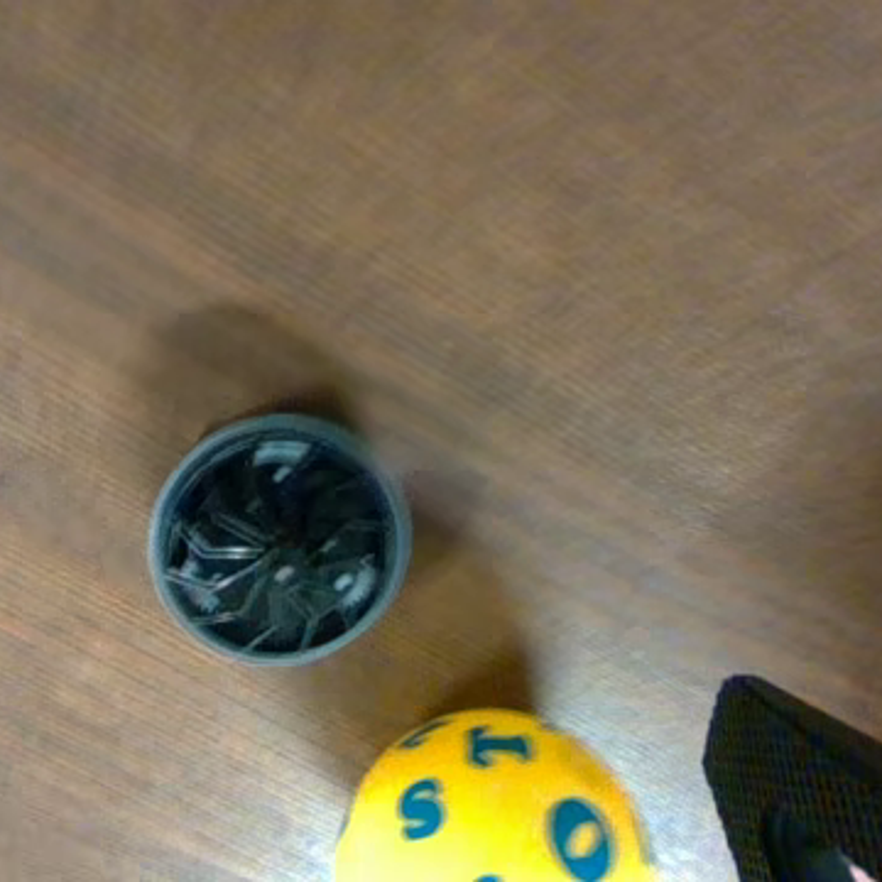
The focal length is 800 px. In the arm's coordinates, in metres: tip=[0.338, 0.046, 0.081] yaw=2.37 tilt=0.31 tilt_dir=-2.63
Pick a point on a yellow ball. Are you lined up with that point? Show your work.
Yellow ball: at (491, 804)
Going straight down, the gripper lands at: (304, 555)
Offset right in the image ≈ 0.034 m
Offset up in the image ≈ -0.042 m
Image right, in the arm's axes = (cos(yaw), sin(yaw)) = (cos(2.37), sin(2.37)) = (-0.717, 0.697)
Image up, in the arm's axes = (-sin(yaw), cos(yaw)) = (-0.697, -0.717)
Move = offset right · image right + offset up · image up = 0.034 · (-0.717, 0.697) + (-0.042) · (-0.697, -0.717) = (0.005, 0.054) m
Goal = tip + move = (0.338, 0.046) + (0.005, 0.054) = (0.343, 0.100) m
Distance to move = √(0.005² + 0.054²) = 0.054 m
Lined up (within 0.02 m)? 0.054 ≥ 0.02, so no
